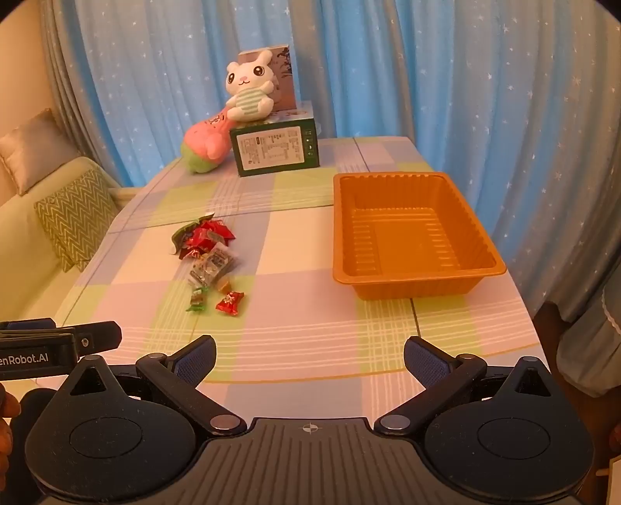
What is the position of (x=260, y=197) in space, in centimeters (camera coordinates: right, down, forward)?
(-10.5, -15.4, 61.3)

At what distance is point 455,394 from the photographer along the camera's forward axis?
66 millimetres

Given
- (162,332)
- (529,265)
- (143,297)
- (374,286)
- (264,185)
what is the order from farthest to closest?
(529,265) → (264,185) → (143,297) → (162,332) → (374,286)

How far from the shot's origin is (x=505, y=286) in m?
0.358

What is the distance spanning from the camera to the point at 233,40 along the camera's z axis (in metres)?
0.764

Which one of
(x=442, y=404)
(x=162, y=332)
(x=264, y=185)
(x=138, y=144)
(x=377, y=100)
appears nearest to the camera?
(x=442, y=404)

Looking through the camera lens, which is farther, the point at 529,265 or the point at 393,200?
the point at 529,265

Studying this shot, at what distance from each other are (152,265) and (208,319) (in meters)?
0.198

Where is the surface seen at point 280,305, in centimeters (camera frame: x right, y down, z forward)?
(-3.8, 5.0, 39.1)

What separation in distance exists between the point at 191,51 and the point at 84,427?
1176mm

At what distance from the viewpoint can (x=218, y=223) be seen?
512 mm

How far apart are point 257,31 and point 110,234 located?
2.585 feet

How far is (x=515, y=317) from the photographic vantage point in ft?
1.045

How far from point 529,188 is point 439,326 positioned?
0.908 meters

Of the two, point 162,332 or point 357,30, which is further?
point 357,30

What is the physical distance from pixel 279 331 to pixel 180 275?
0.217 metres

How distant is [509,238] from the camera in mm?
1016

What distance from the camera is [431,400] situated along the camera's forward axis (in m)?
0.064

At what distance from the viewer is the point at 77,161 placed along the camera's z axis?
3.700ft

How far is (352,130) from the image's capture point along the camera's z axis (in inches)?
37.14

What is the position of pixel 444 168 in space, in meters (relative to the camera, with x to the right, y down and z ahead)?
(0.495, -0.367, 0.940)

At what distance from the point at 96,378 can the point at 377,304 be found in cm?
34.3

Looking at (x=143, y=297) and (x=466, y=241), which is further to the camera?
(x=143, y=297)
